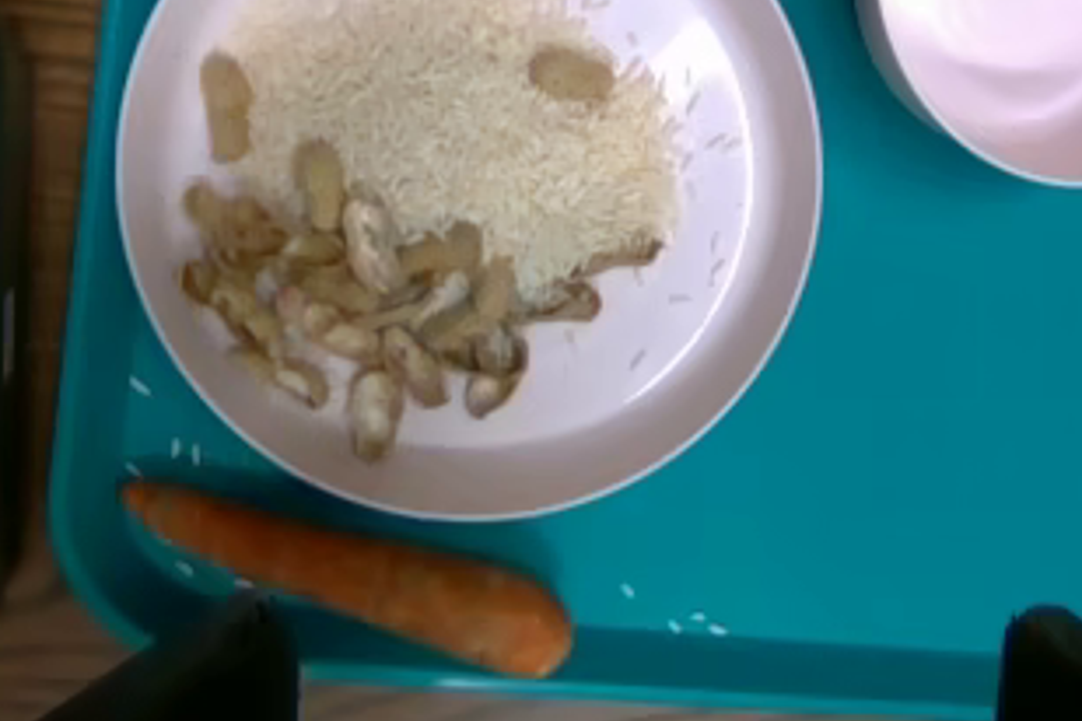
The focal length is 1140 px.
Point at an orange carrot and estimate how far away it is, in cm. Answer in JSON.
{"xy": [449, 600], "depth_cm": 30.4}
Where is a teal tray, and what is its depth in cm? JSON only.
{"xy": [894, 505], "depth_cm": 35.2}
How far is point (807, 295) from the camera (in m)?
0.34
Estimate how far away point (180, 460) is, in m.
0.31
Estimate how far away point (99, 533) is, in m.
0.30
